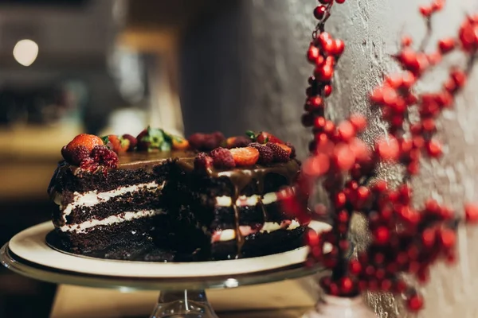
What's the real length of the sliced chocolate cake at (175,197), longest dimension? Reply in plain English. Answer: I make the sliced chocolate cake at (175,197) about 0.210 meters.
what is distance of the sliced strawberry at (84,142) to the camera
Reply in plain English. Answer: The camera is 0.796 meters from the sliced strawberry at (84,142).
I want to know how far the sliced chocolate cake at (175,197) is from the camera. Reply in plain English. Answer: Somewhere near 0.846 meters.
